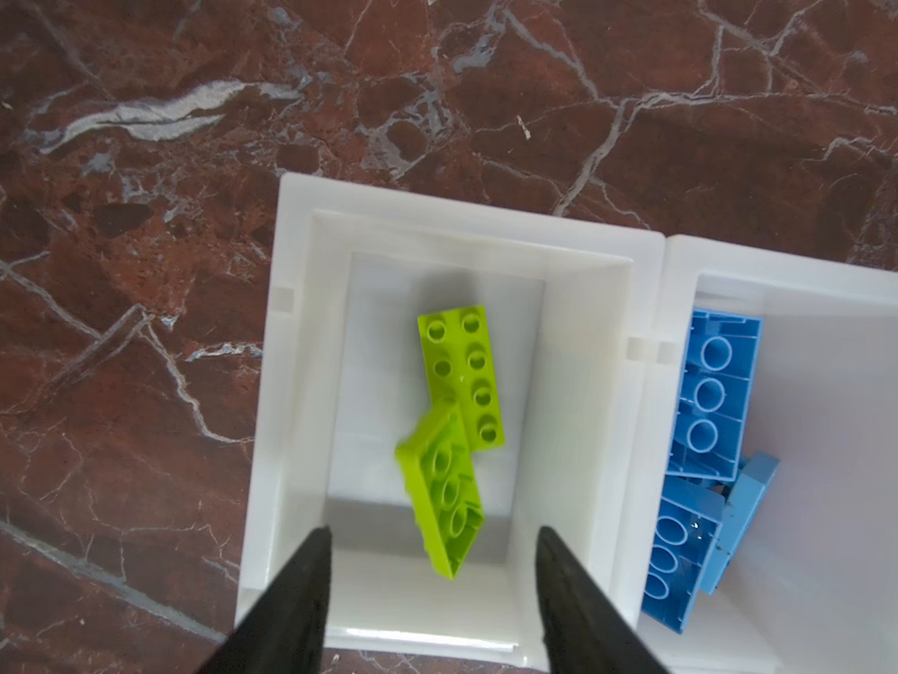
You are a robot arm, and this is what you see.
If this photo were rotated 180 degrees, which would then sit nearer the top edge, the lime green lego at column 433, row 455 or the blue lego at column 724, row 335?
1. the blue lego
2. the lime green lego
2
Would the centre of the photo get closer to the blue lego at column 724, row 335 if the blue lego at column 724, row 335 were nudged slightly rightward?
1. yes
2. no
2
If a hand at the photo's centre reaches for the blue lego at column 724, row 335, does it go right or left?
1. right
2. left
1
